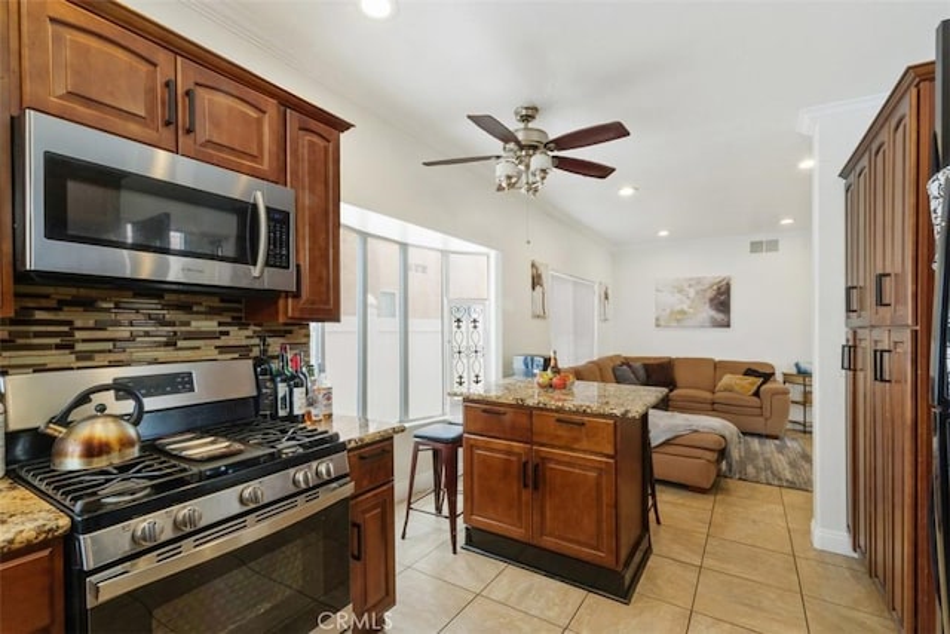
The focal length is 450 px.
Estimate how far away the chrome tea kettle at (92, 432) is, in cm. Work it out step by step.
Edge pixels: (41, 428), (138, 428)
Actual size ≈ 27.8 cm
Apparent size = 138 − 41 = 97 px
Distance = focal length × actual size / apparent size = 450 × 27.8 / 97 = 129.0 cm
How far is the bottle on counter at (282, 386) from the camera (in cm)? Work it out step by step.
Edge pixels: (280, 347), (283, 417)
Actual size ≈ 31.3 cm
Apparent size = √((283 − 280)² + (417 − 347)²) = 70 px
Distance = focal length × actual size / apparent size = 450 × 31.3 / 70 = 201.2 cm
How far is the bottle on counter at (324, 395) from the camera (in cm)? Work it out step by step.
Edge pixels: (323, 372), (327, 417)
Actual size ≈ 21.8 cm
Apparent size = √((327 − 323)² + (417 − 372)²) = 45 px
Distance = focal length × actual size / apparent size = 450 × 21.8 / 45 = 218.0 cm
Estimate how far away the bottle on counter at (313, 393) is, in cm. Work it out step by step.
Edge pixels: (309, 362), (314, 422)
Actual size ≈ 28.1 cm
Apparent size = √((314 − 309)² + (422 − 362)²) = 60 px
Distance = focal length × actual size / apparent size = 450 × 28.1 / 60 = 210.8 cm
